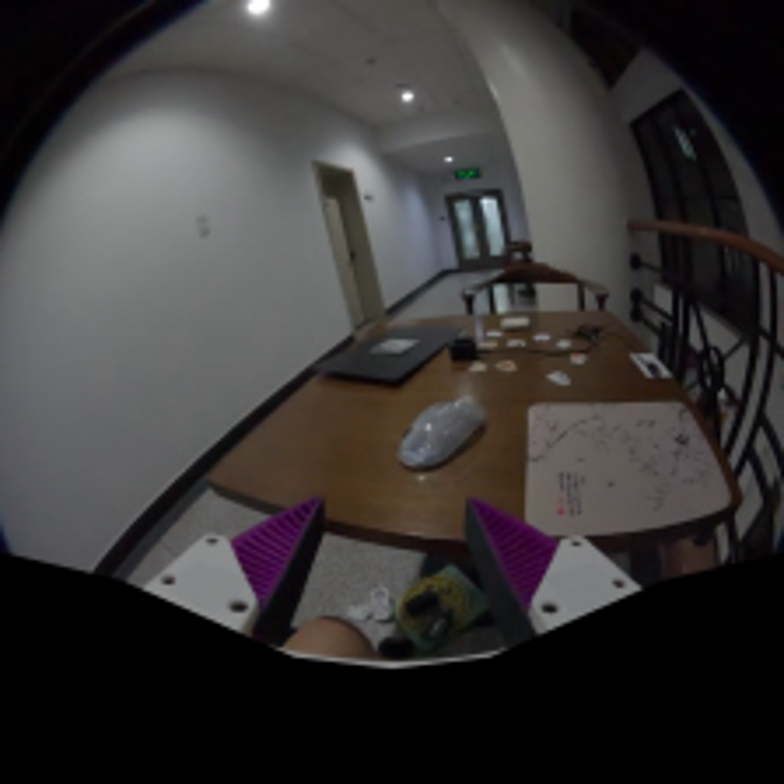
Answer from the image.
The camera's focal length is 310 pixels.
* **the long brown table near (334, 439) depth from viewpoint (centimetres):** 30.4
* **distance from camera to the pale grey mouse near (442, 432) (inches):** 9.8
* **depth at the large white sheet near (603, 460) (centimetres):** 19.0
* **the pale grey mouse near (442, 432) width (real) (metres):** 0.043
